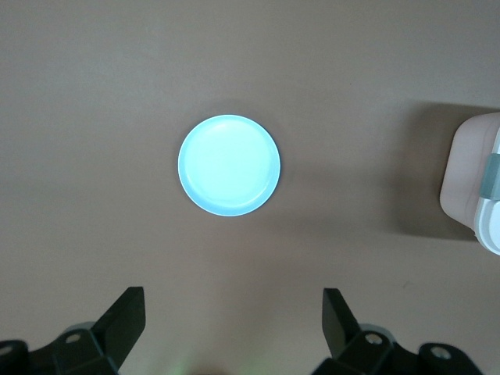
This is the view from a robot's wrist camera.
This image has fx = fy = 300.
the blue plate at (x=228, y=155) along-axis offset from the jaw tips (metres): 0.407
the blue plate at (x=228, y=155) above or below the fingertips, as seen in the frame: above
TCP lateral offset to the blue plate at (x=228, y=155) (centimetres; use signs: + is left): 3.5
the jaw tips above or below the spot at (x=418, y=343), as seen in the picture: above
